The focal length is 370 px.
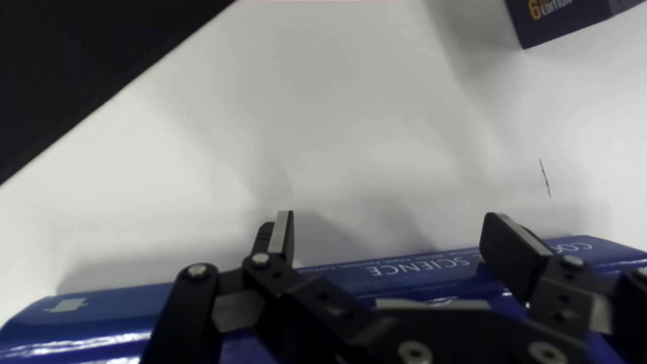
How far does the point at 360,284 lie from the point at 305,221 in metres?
0.045

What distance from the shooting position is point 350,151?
187 mm

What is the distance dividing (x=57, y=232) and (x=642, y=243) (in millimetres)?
321

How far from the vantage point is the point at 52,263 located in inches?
6.20

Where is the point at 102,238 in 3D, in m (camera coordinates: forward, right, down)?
(0.162, -0.097, 0.024)

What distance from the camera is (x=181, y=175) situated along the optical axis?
169mm

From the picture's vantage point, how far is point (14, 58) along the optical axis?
0.148 metres

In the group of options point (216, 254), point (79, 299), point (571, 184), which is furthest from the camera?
point (571, 184)

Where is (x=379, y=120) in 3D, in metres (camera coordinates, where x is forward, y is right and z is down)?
(0.190, 0.029, -0.032)

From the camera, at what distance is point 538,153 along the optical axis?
8.29 inches

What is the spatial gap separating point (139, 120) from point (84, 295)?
77mm

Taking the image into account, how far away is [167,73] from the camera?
16.6 cm

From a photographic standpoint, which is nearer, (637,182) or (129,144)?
(129,144)

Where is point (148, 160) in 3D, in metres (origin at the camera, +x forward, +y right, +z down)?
(0.165, -0.079, -0.010)

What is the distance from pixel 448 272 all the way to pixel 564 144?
11.7 centimetres

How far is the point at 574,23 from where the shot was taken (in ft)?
0.540

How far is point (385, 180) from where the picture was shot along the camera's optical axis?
0.627 feet

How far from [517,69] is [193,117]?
17.5 centimetres

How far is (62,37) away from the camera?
15.2 centimetres

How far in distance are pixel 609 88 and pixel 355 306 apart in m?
0.226

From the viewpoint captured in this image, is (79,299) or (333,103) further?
(333,103)

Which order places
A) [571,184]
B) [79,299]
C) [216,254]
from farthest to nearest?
[571,184]
[216,254]
[79,299]

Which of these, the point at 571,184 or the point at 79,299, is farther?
the point at 571,184
